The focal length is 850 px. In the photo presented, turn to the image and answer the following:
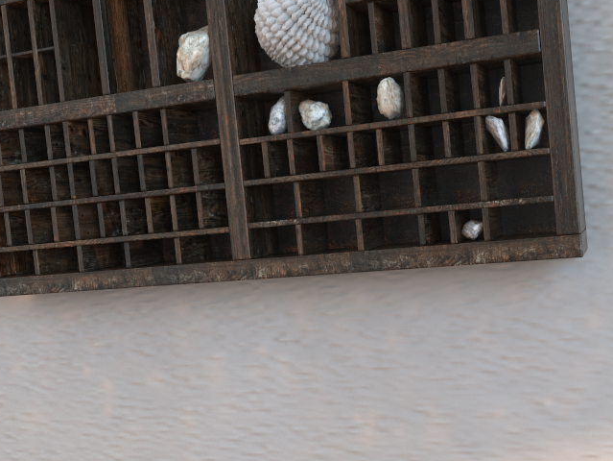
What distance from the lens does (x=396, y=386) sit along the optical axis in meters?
0.63

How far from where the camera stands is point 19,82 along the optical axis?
2.21ft

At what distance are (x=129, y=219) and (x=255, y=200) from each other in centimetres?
10

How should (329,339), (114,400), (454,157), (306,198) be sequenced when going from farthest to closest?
(114,400) > (329,339) > (306,198) > (454,157)

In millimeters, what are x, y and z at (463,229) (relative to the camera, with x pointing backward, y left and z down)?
(-558, -104, -1)

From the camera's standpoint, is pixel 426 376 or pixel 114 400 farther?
pixel 114 400

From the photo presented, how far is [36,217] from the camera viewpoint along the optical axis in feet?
2.22

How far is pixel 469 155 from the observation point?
0.59m

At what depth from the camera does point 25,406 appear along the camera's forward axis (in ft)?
2.46

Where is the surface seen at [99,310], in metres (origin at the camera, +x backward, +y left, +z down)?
(-0.72, 0.17, 0.07)

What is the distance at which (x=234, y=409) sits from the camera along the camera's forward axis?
0.68m

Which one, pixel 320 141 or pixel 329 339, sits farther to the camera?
pixel 329 339

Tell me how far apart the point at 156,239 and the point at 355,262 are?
7.3 inches

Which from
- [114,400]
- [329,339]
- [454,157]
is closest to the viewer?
[454,157]

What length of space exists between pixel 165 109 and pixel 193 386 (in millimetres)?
222

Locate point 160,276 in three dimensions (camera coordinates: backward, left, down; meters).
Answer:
(-0.63, 0.11, 0.03)

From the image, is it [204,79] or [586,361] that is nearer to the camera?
[586,361]

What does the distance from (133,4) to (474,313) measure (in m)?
0.36

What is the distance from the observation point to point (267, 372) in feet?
2.18

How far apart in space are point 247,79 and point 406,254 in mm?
164

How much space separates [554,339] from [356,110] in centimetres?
21

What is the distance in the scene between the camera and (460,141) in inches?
23.0

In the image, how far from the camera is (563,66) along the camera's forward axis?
517mm
